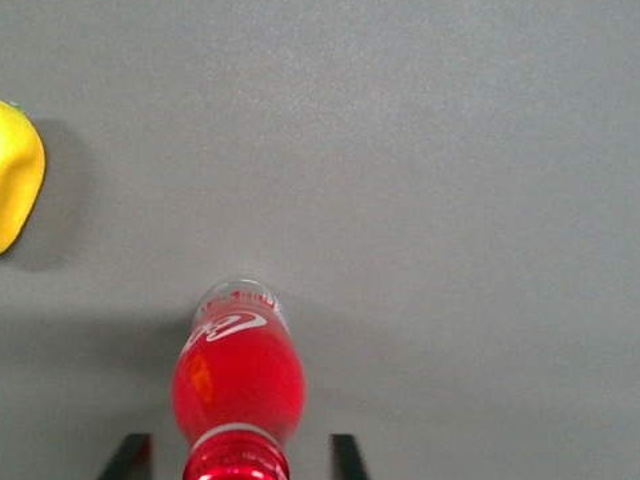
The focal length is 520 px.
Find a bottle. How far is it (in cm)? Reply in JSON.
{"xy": [238, 395], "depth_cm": 15.4}
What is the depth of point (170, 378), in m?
0.30
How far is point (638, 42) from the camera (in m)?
0.29
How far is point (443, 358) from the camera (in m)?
0.31
